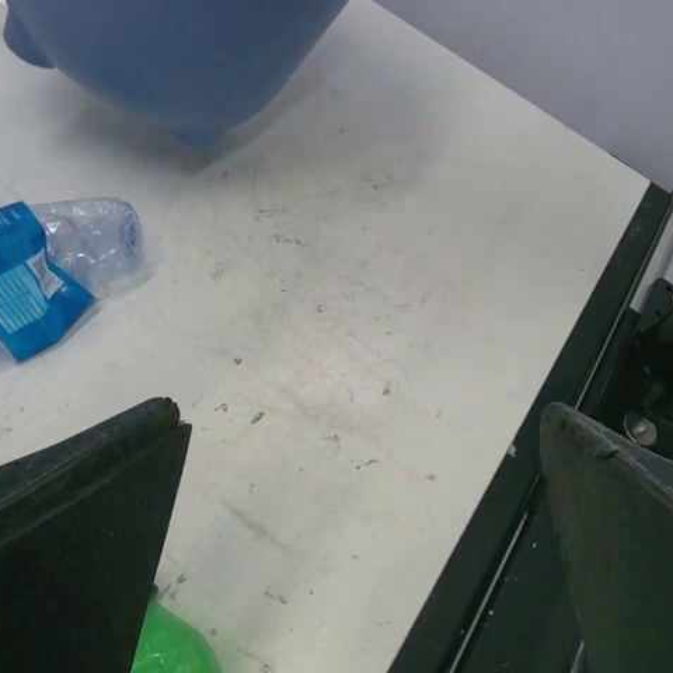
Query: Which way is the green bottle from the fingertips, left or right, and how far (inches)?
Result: left 3.7
